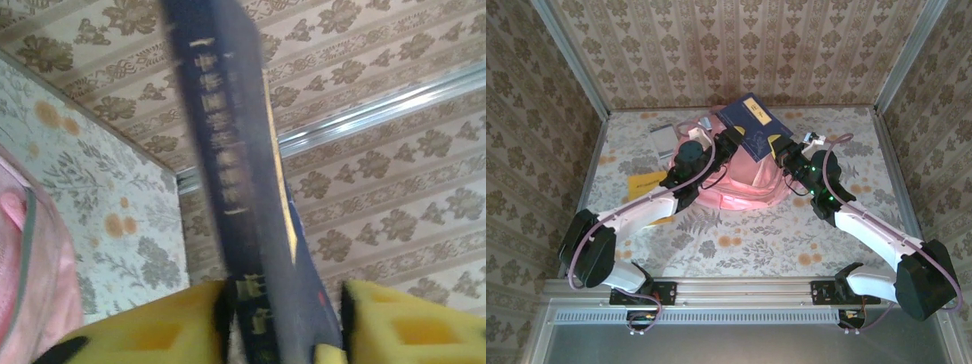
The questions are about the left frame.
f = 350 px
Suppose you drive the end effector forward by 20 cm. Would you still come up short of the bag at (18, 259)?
no

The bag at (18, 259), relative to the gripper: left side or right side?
Left, judging by the image.

